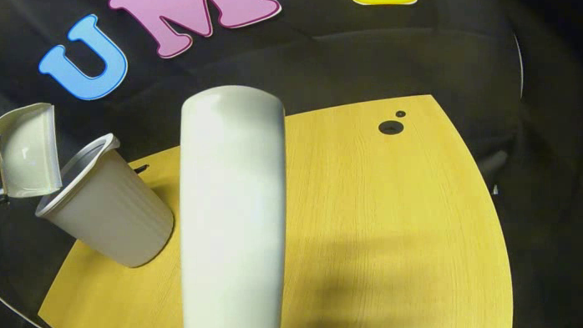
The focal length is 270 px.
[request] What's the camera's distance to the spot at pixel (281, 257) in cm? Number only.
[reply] 8.5
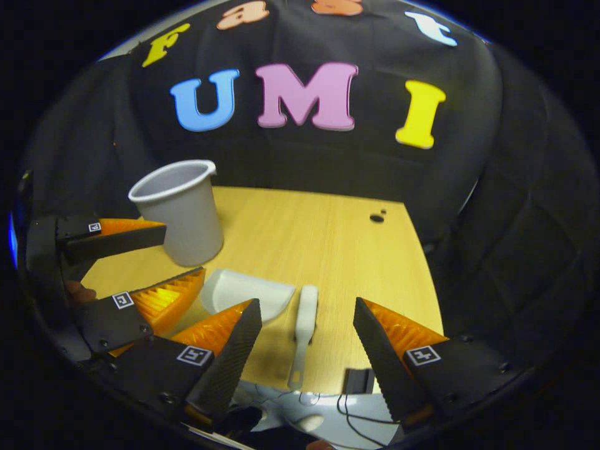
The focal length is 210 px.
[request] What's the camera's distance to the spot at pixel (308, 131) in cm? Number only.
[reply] 55.3
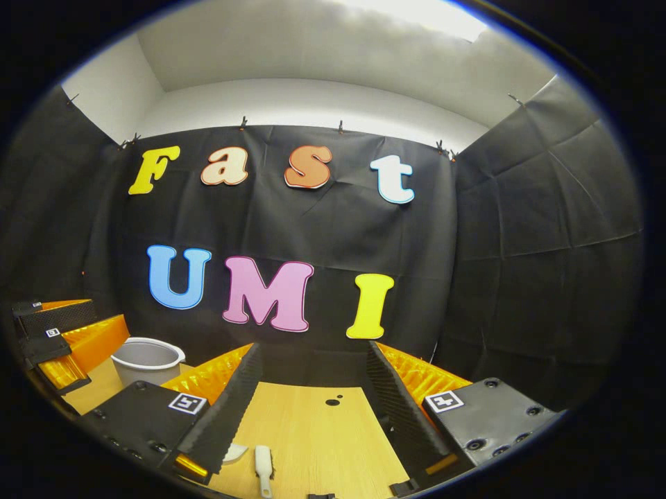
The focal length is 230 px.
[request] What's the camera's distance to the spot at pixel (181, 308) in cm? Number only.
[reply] 79.0
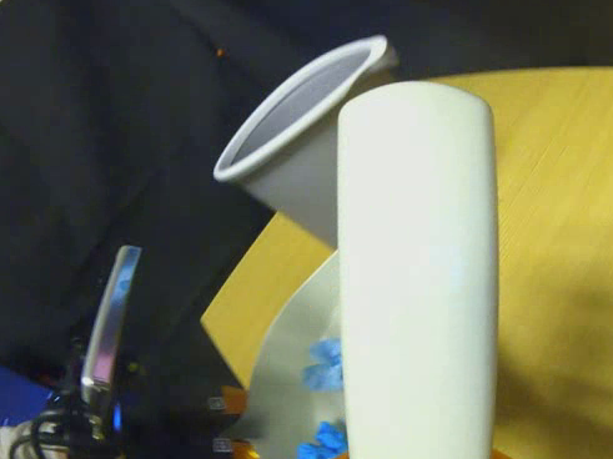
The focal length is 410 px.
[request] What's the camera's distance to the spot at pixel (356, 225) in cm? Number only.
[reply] 9.2
